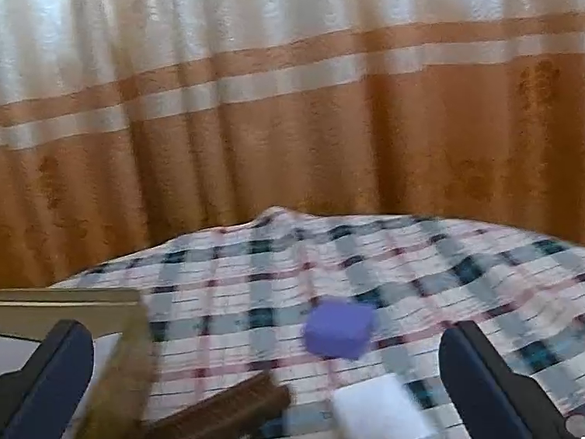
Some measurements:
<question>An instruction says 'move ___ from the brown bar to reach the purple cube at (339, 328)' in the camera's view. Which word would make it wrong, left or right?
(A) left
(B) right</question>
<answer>A</answer>
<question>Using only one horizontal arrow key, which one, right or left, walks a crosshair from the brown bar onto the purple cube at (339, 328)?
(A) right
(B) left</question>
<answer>A</answer>
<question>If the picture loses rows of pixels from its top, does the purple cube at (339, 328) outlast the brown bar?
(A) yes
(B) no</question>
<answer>B</answer>
